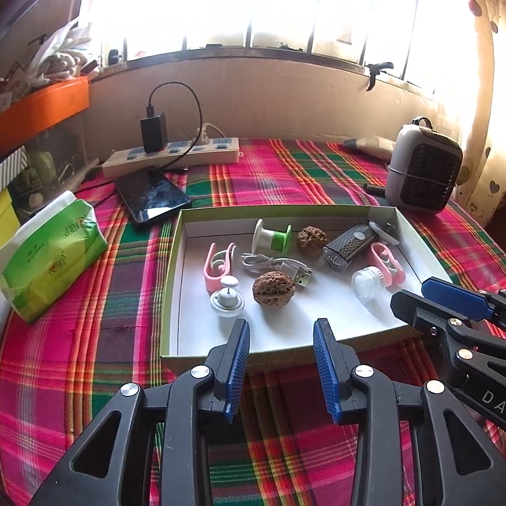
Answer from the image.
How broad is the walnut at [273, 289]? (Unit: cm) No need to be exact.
3 cm

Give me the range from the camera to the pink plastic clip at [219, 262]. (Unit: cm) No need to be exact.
The camera is 20 cm from the pink plastic clip at [219, 262].

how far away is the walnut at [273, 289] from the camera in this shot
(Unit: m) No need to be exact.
The camera is 0.17 m from the walnut at [273, 289].

